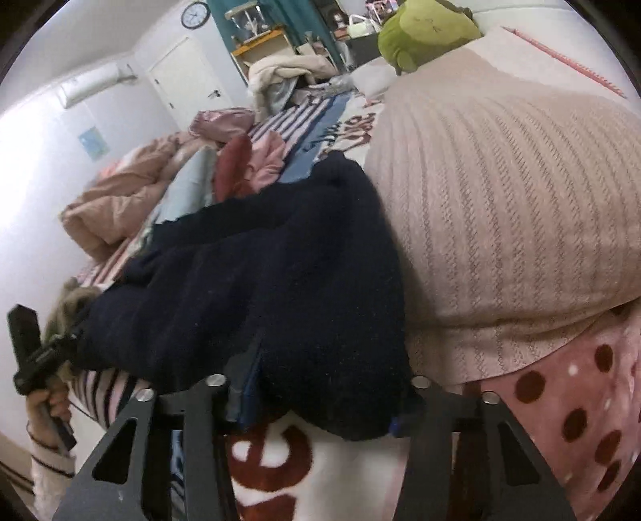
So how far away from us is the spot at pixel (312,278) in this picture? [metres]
0.12
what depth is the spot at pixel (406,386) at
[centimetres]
8
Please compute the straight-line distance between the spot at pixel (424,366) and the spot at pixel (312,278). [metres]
0.08
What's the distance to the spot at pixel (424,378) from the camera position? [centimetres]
8
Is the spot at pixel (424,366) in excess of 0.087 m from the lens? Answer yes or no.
Yes.
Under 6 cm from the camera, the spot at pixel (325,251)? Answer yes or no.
No.
